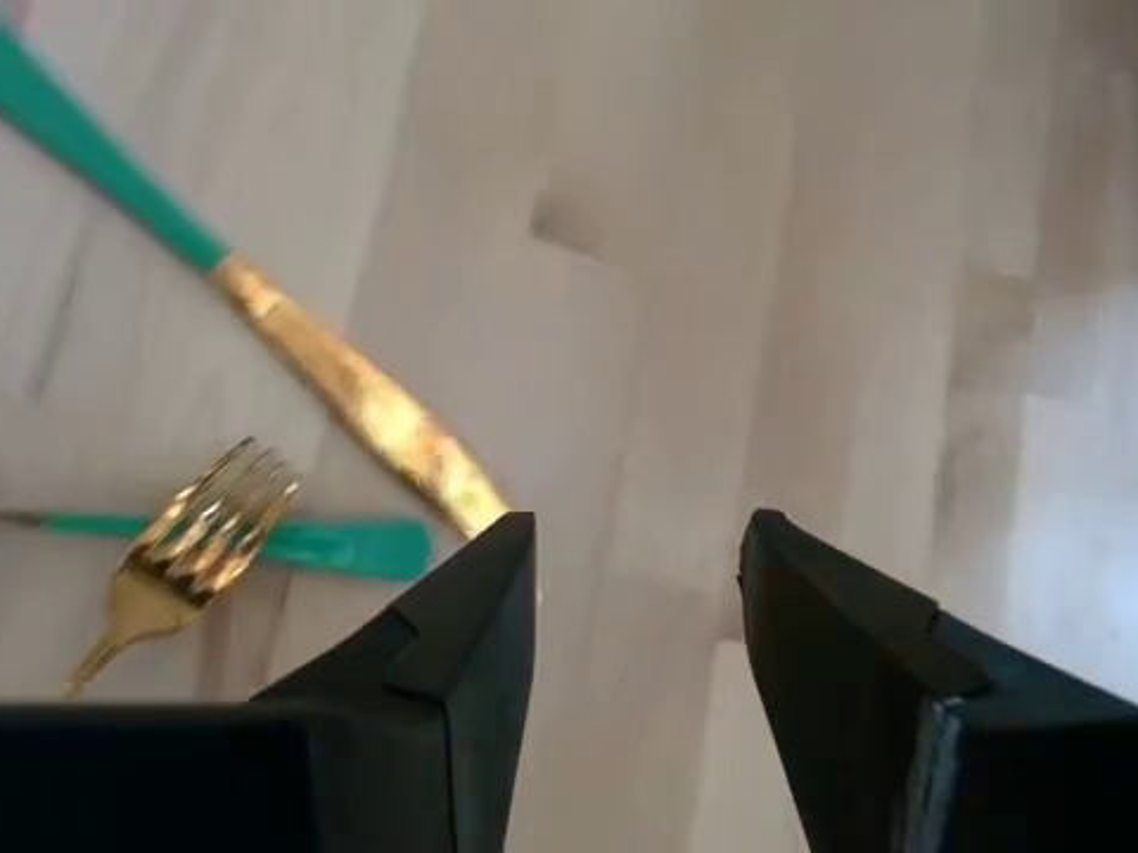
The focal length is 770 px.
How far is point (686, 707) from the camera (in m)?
0.254
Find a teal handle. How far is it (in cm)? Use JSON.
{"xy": [58, 122], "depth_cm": 19.1}
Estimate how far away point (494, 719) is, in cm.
7.3
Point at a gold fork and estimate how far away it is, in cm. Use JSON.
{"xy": [188, 558], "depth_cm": 19.0}
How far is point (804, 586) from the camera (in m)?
0.080
